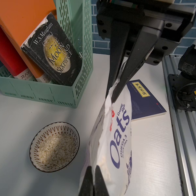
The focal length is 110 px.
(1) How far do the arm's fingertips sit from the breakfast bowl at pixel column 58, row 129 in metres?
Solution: Approximately 0.215 m
